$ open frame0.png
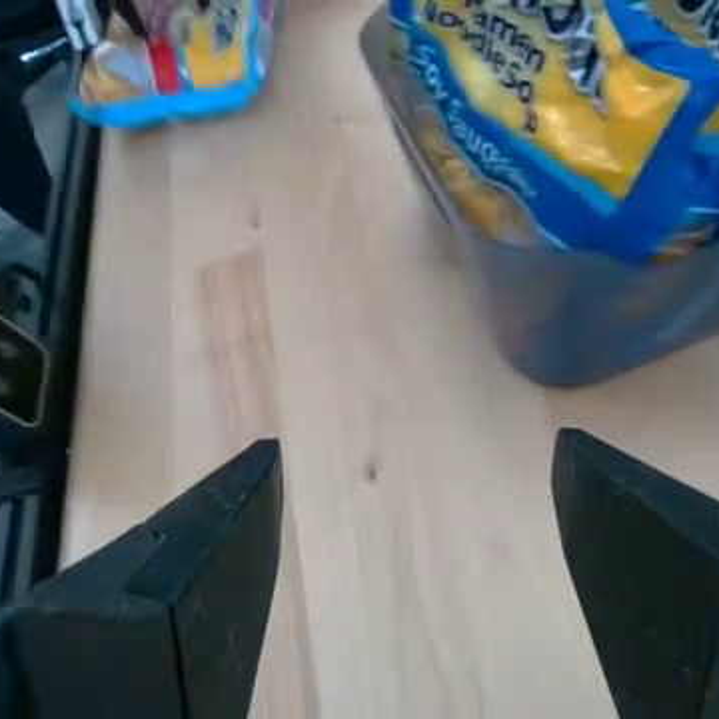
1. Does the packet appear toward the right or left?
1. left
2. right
2
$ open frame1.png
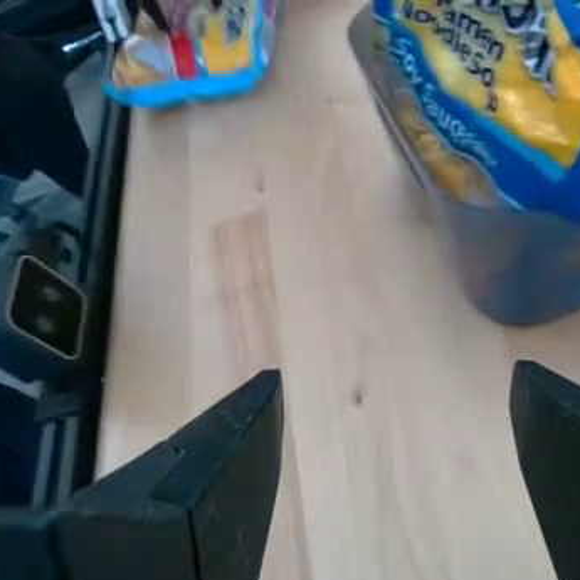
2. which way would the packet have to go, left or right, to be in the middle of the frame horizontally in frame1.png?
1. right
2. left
2
